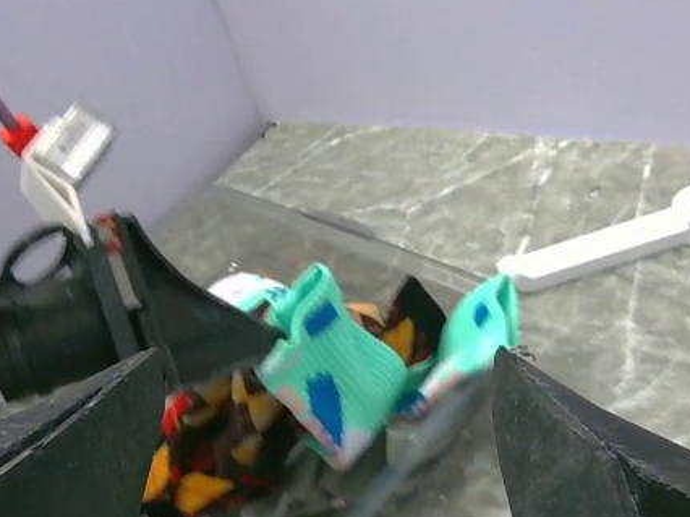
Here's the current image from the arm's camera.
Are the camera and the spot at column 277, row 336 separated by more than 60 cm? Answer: no
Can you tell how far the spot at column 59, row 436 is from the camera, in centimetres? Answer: 9.6 cm
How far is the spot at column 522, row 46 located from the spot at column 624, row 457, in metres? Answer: 0.687 m
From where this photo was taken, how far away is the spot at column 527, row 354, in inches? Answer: 20.7 in
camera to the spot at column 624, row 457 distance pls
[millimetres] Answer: 83 mm
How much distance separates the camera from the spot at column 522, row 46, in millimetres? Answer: 701 mm
